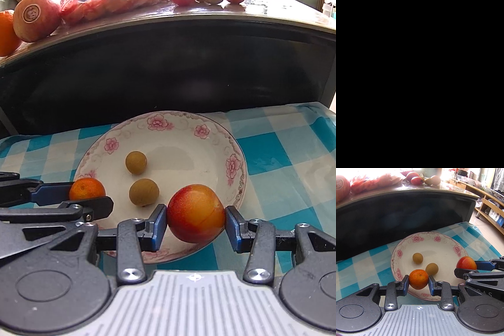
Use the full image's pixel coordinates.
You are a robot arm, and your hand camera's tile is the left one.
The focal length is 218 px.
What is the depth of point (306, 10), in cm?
25.3
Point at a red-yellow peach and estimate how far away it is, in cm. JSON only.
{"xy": [196, 214], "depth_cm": 12.6}
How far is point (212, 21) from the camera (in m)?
0.21
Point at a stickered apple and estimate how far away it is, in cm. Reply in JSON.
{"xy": [36, 21], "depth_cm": 19.9}
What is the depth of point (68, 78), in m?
0.26
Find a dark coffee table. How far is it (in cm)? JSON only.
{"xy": [164, 68], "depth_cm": 25.8}
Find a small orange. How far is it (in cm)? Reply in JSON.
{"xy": [87, 189], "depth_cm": 16.4}
